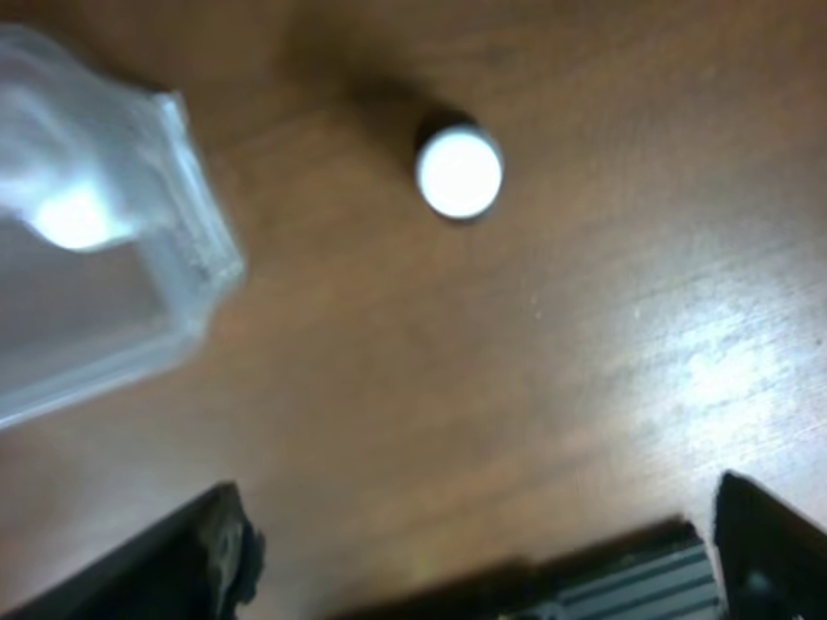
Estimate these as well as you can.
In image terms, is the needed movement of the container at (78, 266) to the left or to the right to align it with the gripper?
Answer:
Right.
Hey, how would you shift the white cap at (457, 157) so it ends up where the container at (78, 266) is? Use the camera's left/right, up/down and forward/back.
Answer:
Left 0.212 m / down 0.028 m / forward 0.117 m.
